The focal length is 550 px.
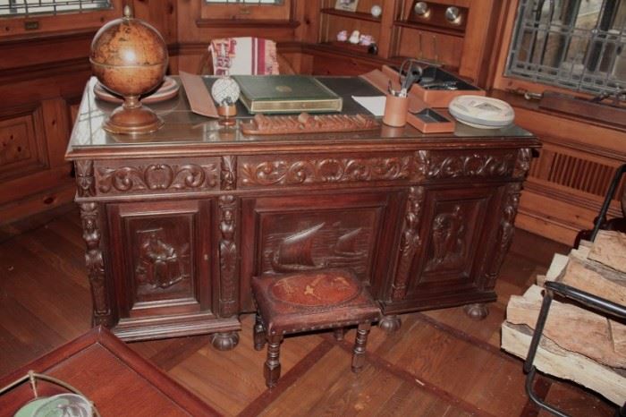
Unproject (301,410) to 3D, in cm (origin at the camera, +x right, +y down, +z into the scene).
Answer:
(-4, 73, 200)

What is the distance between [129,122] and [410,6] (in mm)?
2343

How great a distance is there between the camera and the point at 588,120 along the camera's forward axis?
114 inches

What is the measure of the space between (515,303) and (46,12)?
8.61ft

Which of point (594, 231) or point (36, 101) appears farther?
point (36, 101)

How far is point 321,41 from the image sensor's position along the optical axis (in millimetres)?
3938

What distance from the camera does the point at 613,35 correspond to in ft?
9.46

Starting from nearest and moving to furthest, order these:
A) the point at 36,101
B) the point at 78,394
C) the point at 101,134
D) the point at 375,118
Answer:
the point at 78,394 < the point at 101,134 < the point at 375,118 < the point at 36,101

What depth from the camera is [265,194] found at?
2.01 metres

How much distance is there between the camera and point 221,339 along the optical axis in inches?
88.1

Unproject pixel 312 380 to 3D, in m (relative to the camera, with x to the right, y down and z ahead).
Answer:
(0.00, 0.67, 2.13)

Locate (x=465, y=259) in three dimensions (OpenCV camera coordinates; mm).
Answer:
(677, 224, 2451)

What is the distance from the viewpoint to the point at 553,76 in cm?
313

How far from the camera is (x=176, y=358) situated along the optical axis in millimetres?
2197

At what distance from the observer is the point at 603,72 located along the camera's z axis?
117 inches

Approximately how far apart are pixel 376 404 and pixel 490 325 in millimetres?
773

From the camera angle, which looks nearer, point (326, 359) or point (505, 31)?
point (326, 359)

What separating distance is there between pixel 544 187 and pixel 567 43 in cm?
81

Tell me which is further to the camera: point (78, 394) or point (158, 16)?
point (158, 16)

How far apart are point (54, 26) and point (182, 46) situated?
81 cm

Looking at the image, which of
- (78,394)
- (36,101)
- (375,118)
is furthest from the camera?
(36,101)

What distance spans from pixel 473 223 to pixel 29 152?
2.33 metres

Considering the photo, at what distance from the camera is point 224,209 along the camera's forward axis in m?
1.98
